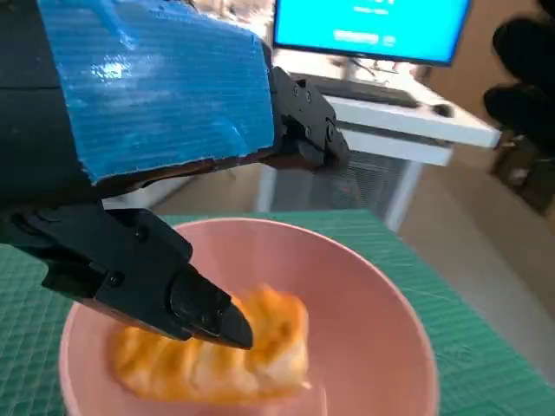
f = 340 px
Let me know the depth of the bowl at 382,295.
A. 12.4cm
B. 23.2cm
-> B
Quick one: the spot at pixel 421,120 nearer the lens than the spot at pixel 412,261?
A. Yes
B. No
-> B
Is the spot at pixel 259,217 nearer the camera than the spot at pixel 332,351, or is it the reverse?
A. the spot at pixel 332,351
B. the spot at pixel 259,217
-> A
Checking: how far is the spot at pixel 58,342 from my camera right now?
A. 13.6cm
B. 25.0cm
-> B
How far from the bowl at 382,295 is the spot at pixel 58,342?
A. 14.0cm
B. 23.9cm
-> B
